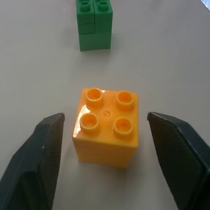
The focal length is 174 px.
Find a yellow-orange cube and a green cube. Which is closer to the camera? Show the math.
Yellow-orange cube: pixel (107, 127), depth ~ 8.7 cm
Green cube: pixel (92, 25), depth ~ 15.0 cm
Compare the depths: 8.7 < 15.0
Answer: yellow-orange cube
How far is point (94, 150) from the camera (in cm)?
9.1
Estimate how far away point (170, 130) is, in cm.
7.7
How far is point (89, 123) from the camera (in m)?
0.088
